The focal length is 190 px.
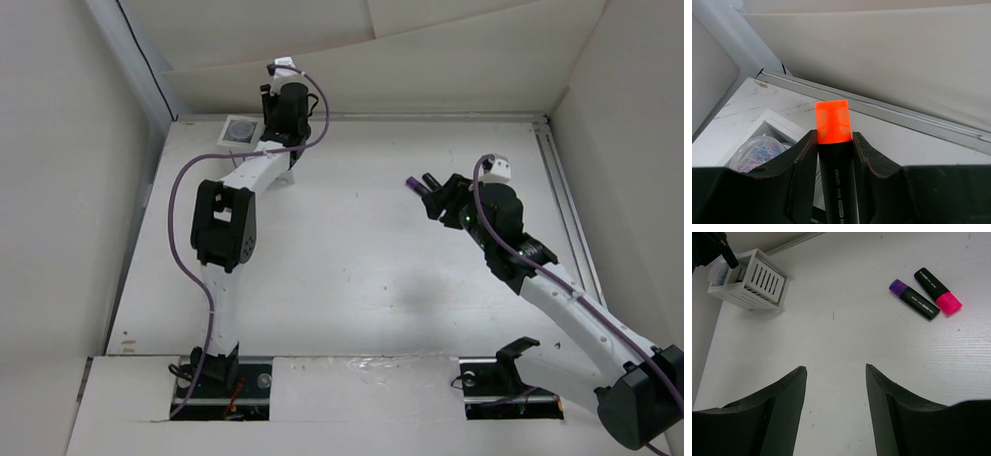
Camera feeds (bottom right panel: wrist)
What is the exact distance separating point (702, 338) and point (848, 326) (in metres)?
0.66

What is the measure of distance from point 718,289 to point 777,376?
0.28 meters

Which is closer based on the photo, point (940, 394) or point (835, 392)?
point (940, 394)

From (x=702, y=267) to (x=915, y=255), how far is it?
85.0cm

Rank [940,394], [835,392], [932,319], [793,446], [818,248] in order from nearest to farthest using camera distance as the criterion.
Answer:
[793,446], [940,394], [932,319], [835,392], [818,248]

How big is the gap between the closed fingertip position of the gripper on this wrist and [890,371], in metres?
0.21

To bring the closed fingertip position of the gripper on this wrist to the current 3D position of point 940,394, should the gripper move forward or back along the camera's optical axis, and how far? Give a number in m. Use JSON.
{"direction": "forward", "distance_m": 0.138}

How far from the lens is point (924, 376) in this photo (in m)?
0.30

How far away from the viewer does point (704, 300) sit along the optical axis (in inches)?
29.55

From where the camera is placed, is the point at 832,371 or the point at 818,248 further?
the point at 818,248

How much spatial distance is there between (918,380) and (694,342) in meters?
0.80

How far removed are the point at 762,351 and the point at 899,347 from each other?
0.39 meters

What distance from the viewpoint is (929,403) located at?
0.236 feet

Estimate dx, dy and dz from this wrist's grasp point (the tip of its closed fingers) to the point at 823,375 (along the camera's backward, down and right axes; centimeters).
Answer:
(-25.7, 4.7, -3.7)

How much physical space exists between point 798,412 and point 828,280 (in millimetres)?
412

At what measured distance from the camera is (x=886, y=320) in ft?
1.19

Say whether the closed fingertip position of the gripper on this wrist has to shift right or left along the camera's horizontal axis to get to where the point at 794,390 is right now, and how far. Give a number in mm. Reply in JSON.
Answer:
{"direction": "left", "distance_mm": 23}

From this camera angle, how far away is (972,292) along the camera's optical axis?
0.982 feet

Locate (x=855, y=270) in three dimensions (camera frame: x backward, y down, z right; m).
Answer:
(-0.437, -0.179, 0.031)

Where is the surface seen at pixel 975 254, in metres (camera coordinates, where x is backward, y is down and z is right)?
(-0.311, -0.154, 0.228)

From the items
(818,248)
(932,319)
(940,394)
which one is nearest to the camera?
(940,394)

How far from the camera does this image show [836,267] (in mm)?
471

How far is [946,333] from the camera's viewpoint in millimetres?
304

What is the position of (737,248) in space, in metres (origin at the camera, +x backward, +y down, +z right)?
(-0.746, -0.394, -0.429)

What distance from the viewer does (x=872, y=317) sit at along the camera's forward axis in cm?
38.1

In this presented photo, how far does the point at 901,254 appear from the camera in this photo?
1.259 ft

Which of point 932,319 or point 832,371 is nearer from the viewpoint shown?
point 932,319
